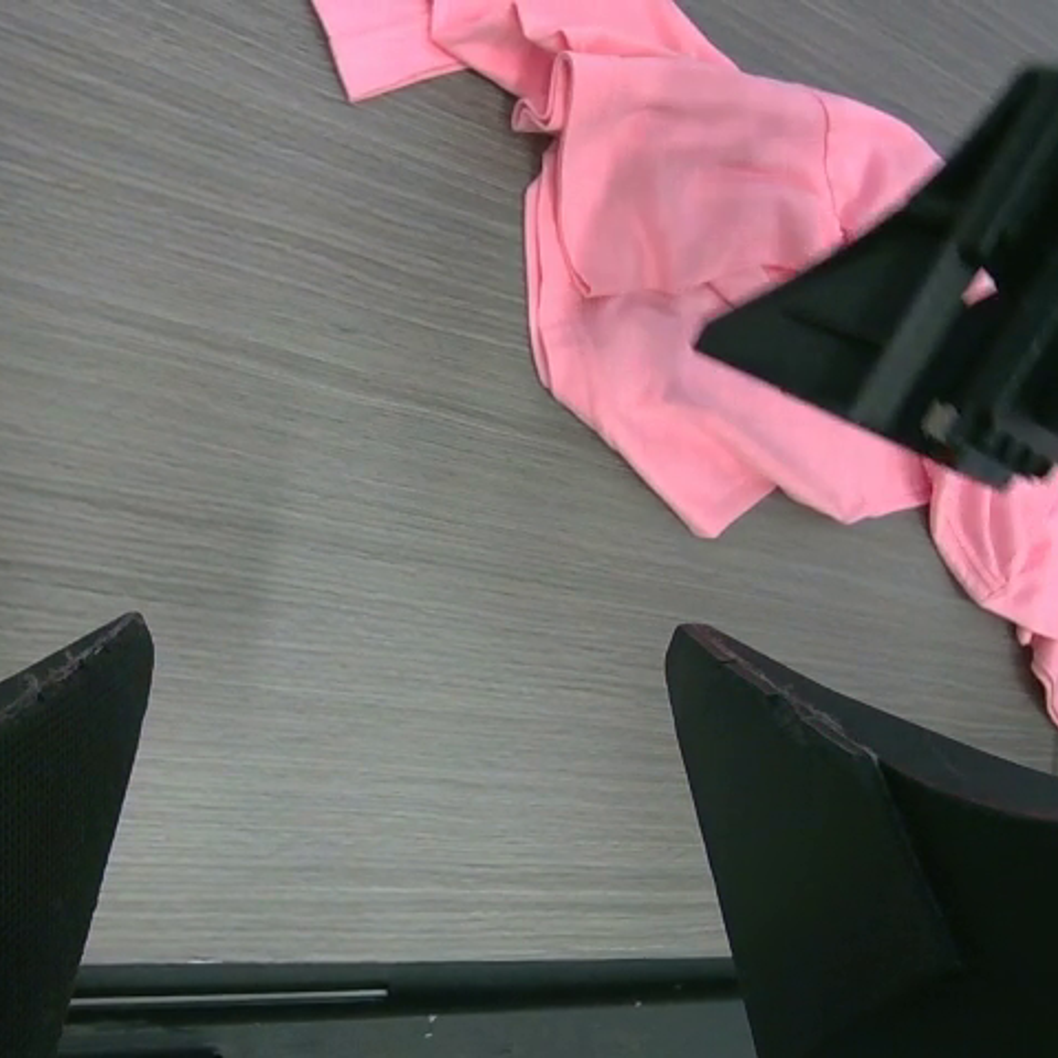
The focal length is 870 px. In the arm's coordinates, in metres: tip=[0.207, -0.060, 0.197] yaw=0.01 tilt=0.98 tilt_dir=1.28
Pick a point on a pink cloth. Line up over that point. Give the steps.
Pink cloth: pixel (695, 181)
Spot straight below the gripper: (214, 600)
Gap right in the image ≈ 0.208 m
Gap up in the image ≈ 0.188 m
Image right, in the arm's axes = (cos(yaw), sin(yaw)) = (cos(0.01), sin(0.01)) = (1.000, 0.010)
Image up, in the arm's axes = (-sin(yaw), cos(yaw)) = (-0.010, 1.000)
Move = gap right × image right + gap up × image up = 0.208 × (1.000, 0.010) + 0.188 × (-0.010, 1.000) = (0.206, 0.190) m
Goal = tip + move = (0.207, -0.060) + (0.206, 0.190) = (0.413, 0.130) m
Length of the move = √(0.206² + 0.190²) = 0.280 m
Lined up to begin with (within 0.02 m)? 0.280 ≥ 0.02, so no
